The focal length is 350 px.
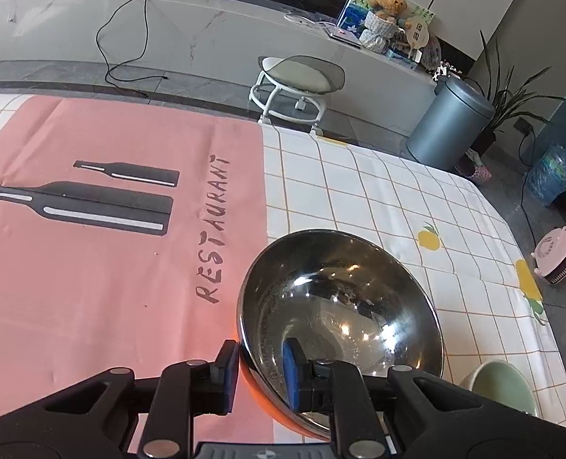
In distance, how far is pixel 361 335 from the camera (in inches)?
7.70

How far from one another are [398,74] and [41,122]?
1333mm

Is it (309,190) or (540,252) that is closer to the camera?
(309,190)

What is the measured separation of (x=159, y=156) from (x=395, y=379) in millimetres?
286

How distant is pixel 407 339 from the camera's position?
190 millimetres

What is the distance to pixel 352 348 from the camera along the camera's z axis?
0.190m

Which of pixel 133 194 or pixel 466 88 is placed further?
pixel 466 88

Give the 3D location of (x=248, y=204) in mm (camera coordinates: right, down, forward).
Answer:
(-29, -21, 301)

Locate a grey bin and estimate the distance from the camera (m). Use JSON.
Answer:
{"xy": [447, 125], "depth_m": 1.256}

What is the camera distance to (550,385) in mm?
288

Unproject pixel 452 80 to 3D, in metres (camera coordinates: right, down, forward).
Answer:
(0.686, -0.618, 1.212)

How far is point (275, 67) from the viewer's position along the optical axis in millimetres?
1053

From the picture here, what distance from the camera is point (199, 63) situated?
1.206 m

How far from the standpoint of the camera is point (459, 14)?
125.6cm

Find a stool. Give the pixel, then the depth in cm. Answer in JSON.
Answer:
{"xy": [299, 87], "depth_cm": 107.8}

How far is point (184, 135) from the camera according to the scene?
34.0 centimetres

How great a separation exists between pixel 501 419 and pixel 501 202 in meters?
1.811

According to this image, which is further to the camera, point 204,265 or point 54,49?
point 54,49

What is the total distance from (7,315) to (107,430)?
0.175 m
